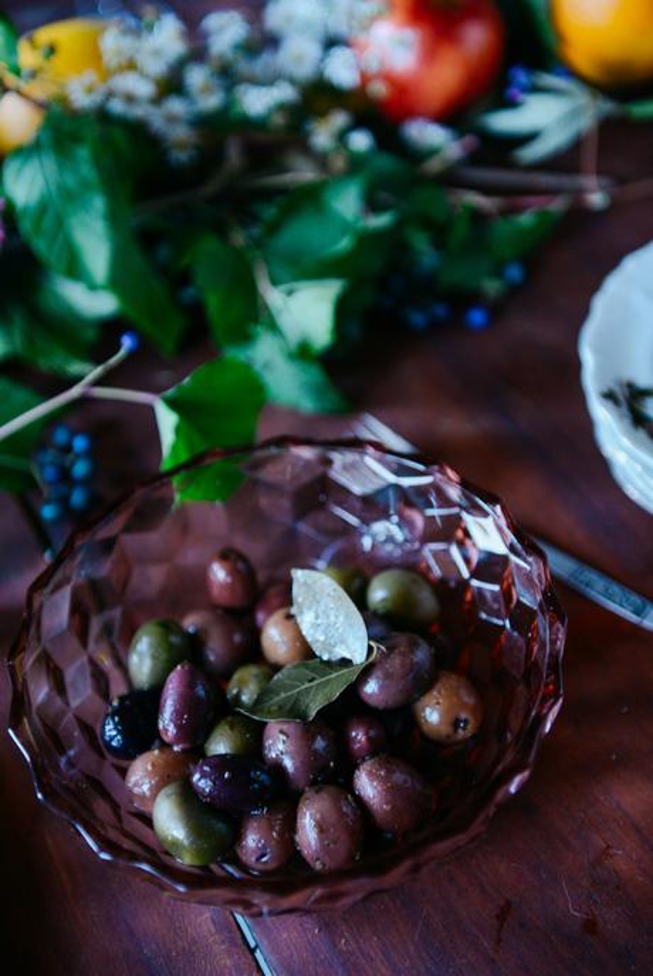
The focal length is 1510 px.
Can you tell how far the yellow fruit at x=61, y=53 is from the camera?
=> 62.2 cm
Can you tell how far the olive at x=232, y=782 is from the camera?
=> 42.6 cm
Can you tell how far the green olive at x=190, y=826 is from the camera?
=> 42.6 cm
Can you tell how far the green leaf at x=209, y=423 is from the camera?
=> 52.5 cm
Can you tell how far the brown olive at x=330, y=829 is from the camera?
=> 42.2 cm
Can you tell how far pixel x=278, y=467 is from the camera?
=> 51.9 cm
